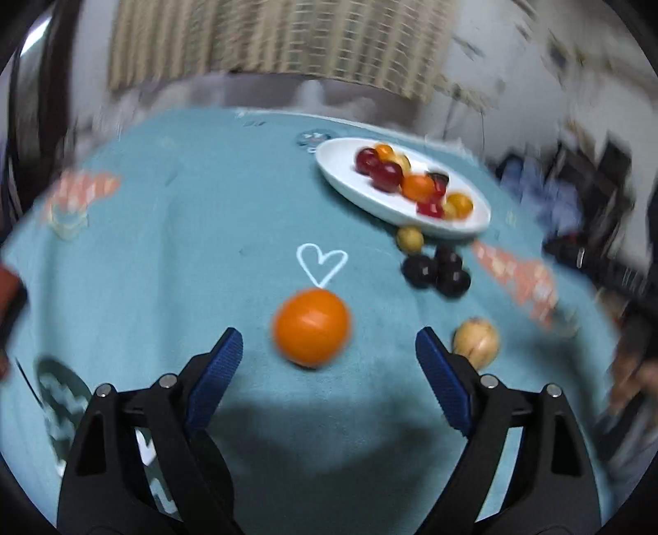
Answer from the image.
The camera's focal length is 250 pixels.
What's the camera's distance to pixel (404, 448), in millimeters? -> About 108 mm
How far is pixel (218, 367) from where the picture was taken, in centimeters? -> About 8.3 cm
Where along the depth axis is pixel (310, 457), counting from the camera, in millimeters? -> About 99 mm
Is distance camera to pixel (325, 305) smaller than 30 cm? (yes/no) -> Yes
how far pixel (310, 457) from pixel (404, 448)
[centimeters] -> About 5.3 cm
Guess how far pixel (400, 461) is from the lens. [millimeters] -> About 102 mm
